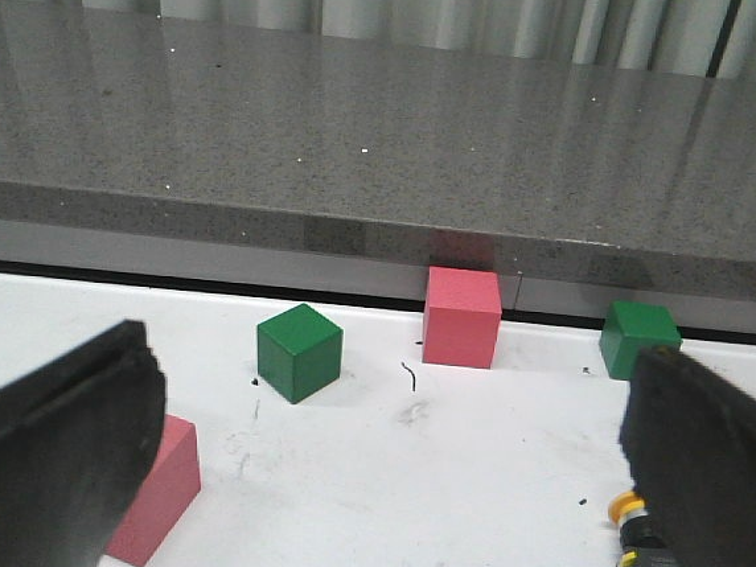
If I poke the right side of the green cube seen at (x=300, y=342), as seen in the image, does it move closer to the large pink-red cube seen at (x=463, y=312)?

no

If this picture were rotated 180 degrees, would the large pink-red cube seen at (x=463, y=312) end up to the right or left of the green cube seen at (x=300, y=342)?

left

